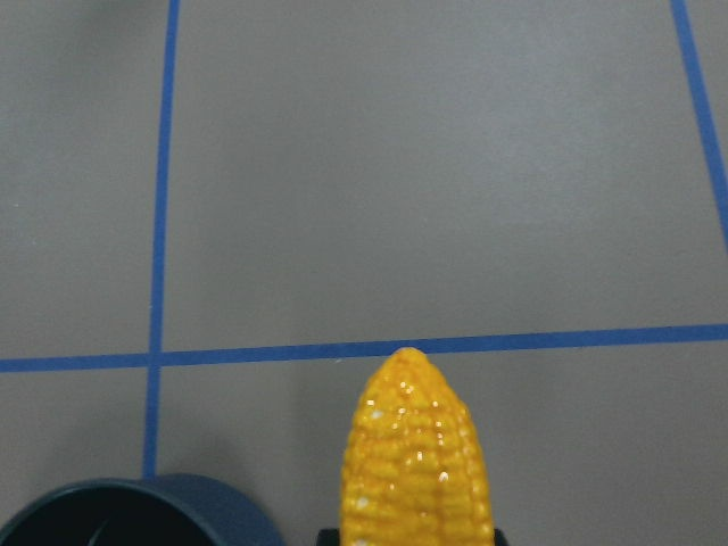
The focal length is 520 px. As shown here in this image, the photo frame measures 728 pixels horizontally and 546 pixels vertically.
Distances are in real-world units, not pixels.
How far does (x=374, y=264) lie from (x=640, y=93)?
0.223 metres

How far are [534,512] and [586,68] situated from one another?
0.306 metres

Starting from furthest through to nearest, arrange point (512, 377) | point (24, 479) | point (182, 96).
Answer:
point (182, 96) > point (24, 479) > point (512, 377)

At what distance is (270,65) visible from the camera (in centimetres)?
42.5

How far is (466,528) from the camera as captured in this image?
15.3cm

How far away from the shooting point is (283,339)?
1.209 ft

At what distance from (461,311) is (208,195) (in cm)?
21.1

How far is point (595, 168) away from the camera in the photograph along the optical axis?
36.1cm

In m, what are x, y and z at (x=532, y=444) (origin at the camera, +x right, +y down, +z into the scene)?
(0.105, 0.108, 0.327)

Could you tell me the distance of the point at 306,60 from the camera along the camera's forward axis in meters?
0.421

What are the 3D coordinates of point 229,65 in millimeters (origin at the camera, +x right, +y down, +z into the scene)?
(-111, -169, 432)

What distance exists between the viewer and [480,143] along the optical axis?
38.0 cm

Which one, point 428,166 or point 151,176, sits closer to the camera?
point 428,166

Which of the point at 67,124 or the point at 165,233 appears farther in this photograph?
the point at 67,124

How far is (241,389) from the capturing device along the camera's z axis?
36.5 centimetres

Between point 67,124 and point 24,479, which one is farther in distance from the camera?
point 67,124

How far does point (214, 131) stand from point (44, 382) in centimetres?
23.0

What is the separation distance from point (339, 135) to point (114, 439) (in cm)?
27.4

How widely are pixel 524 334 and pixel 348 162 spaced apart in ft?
0.581

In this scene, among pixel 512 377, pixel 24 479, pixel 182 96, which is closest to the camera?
pixel 512 377

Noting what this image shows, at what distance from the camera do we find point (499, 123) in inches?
15.00

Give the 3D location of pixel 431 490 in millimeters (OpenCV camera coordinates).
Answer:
(20, 66, 157)

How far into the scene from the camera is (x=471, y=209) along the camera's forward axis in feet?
1.210
